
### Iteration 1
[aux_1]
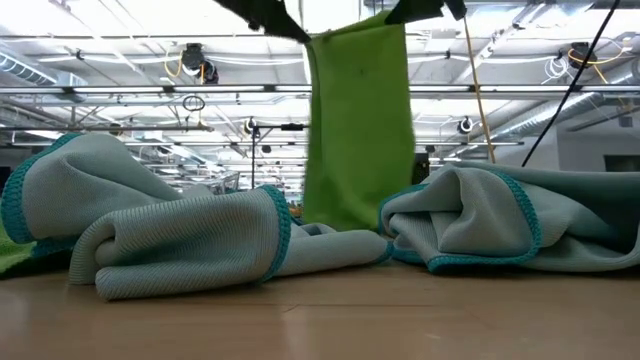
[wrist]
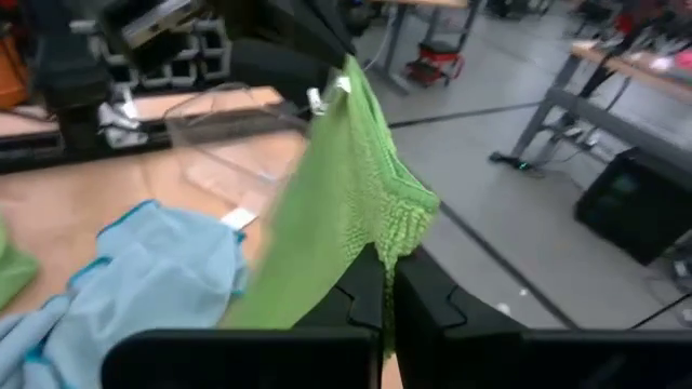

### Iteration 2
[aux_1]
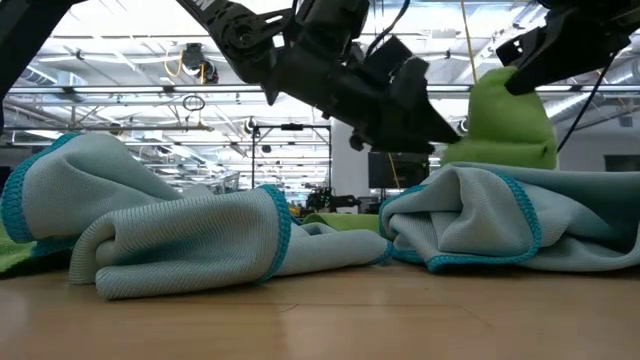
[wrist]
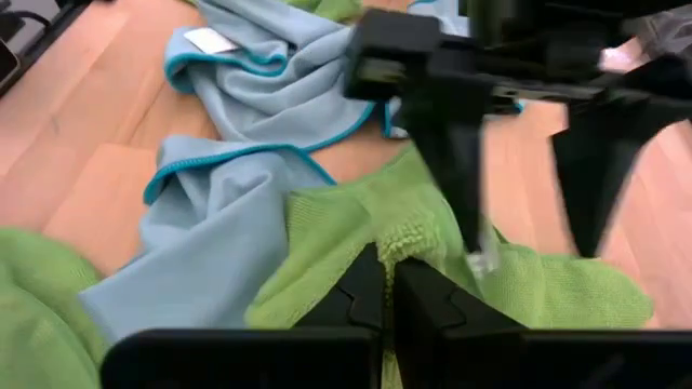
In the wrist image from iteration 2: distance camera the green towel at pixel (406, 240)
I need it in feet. 0.3 ft
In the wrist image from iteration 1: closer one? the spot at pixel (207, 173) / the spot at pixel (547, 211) The spot at pixel (207, 173)
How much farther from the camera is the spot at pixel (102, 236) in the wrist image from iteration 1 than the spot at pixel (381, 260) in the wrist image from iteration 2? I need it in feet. 1.0 ft
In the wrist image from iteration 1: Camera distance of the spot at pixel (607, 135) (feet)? 7.6 ft
